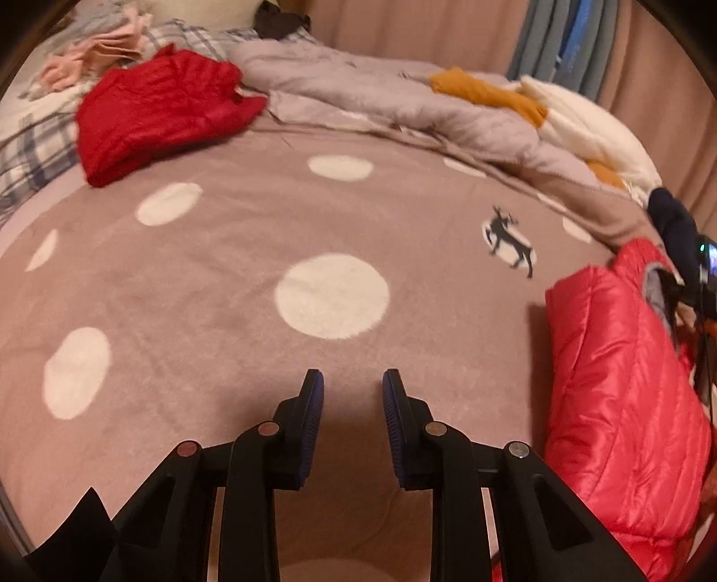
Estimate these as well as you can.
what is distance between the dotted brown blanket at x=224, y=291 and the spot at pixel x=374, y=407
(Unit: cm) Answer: Best guess: 10.9 centimetres.
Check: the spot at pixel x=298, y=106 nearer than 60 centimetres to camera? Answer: yes
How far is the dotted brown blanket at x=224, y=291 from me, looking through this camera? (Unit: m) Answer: Close to 0.154 metres.
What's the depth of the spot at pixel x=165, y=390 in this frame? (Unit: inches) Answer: Close to 4.4 inches.
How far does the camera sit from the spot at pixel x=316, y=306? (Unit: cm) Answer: Close to 15.8 centimetres.
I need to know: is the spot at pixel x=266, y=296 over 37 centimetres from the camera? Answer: no
